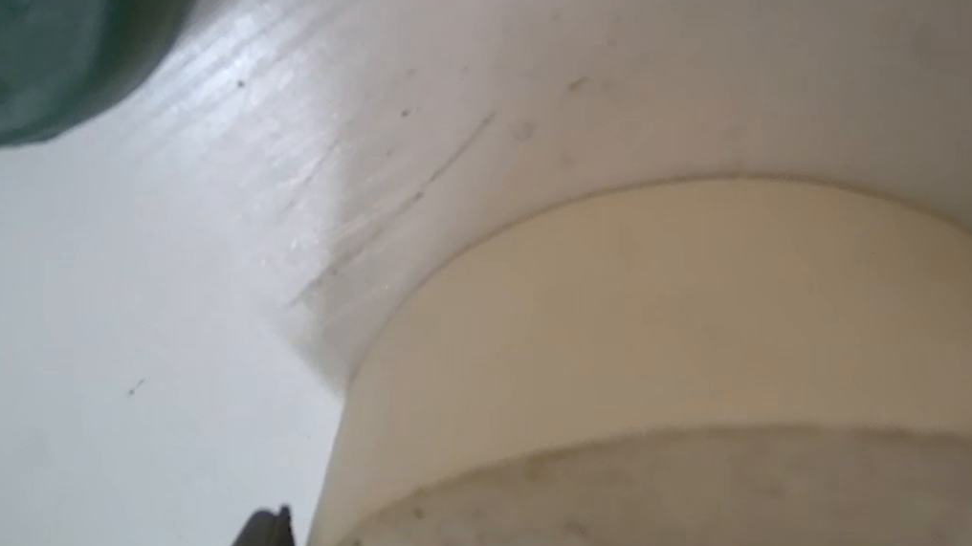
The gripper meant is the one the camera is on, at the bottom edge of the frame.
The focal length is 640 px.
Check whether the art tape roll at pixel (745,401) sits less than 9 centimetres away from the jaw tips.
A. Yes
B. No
A
